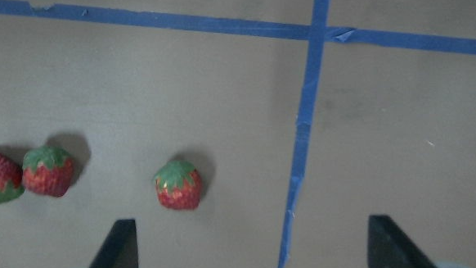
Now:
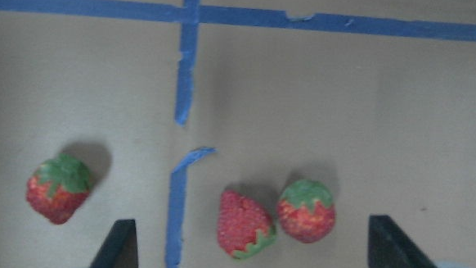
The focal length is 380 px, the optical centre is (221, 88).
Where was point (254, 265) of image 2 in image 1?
[25, 212]
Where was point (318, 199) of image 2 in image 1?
[43, 162]
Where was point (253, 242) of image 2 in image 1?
out of view
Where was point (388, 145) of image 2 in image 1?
[129, 120]
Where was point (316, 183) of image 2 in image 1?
[52, 149]
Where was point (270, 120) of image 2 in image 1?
[25, 95]
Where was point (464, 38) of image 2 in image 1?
[192, 29]
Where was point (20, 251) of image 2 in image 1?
out of view
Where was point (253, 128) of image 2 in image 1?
[11, 100]
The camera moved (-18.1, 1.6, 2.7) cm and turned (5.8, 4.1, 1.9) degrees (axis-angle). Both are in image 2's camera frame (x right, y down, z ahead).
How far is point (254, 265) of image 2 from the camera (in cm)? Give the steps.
Same point in image 1: (25, 212)
Lens distortion: small
With the camera's turn undone = (25, 212) rotated by (-5.8, -4.1, -1.9) degrees = (-15, 270)
Parallax in x = -15 − 254 = -269 px
Pixels from centre = -15 − 221 = -236 px
Depth = (focal length × move right − pixels from centre × move ahead) ÷ parallax = (380 × (-18.1) − (-236) × 2.7) ÷ (-269) = (-6878 − (-637.2)) ÷ (-269) = -6240.8 ÷ (-269) = 23.2 cm
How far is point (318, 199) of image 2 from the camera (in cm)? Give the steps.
Same point in image 1: (43, 162)
Lens distortion: small
With the camera's turn undone = (43, 162) rotated by (-5.8, -4.1, -1.9) degrees = (7, 213)
Parallax in x = 7 − 318 = -311 px
Pixels from centre = 7 − 221 = -214 px
Depth = (focal length × move right − pixels from centre × move ahead) ÷ parallax = (380 × (-18.1) − (-214) × 2.7) ÷ (-311) = (-6878 − (-577.8)) ÷ (-311) = -6300.2 ÷ (-311) = 20.3 cm
